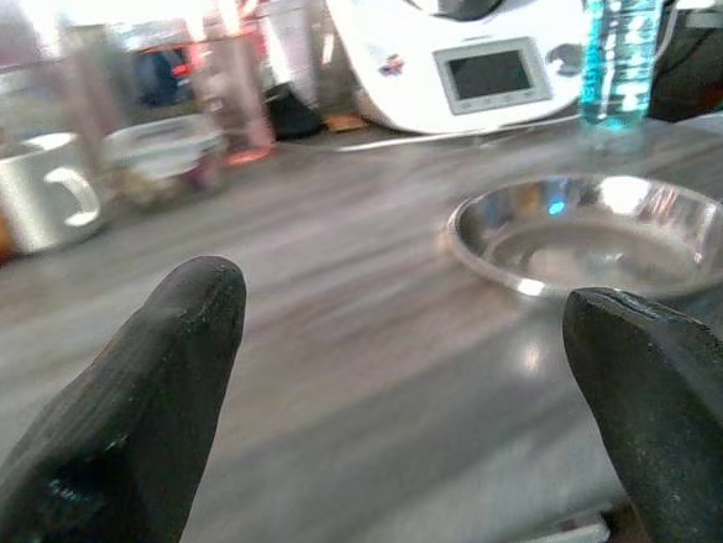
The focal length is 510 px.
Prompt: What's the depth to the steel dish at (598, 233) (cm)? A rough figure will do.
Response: 31 centimeters

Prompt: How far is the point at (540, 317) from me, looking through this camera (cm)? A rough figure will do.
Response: 26 centimeters

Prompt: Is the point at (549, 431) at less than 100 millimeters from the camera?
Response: No

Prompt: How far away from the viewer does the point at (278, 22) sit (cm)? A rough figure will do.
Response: 67 centimeters

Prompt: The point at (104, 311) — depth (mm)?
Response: 332 millimeters

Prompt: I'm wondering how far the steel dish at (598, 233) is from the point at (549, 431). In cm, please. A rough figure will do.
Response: 16 centimeters

